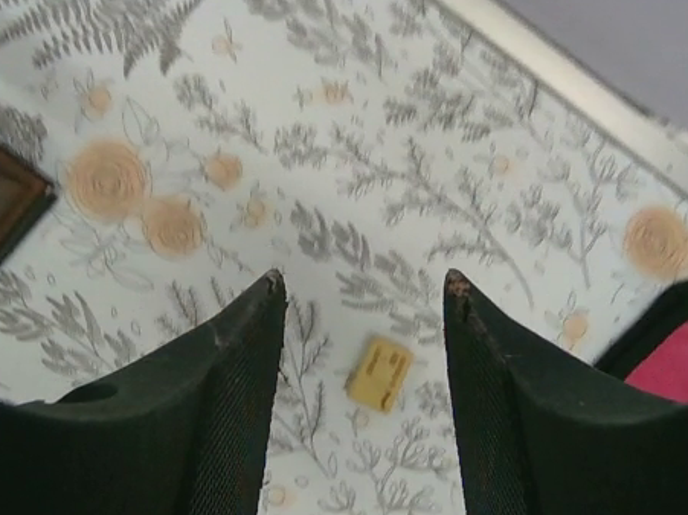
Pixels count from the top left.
<question>what is distance of the small tan block near column 376, row 381 to the camera
I need it in metres. Round it. Tell me briefly.</question>
<answer>0.29 meters.</answer>
